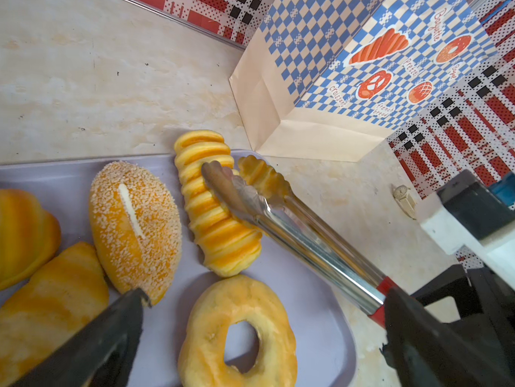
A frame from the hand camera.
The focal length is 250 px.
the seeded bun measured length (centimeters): 10
